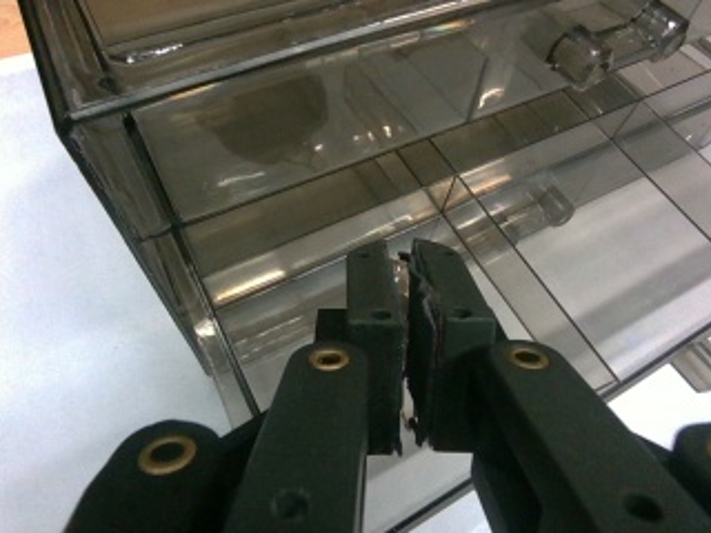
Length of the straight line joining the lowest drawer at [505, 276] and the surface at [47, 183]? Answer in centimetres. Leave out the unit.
19.1
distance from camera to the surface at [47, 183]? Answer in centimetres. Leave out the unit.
20.1
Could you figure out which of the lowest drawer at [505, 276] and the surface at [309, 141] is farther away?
lowest drawer at [505, 276]
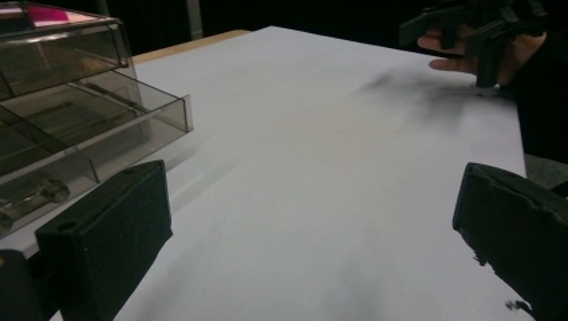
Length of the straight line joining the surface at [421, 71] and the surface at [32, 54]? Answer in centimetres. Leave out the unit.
49.1
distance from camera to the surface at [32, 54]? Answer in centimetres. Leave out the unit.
17.7
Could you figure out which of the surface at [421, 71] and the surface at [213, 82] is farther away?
surface at [421, 71]
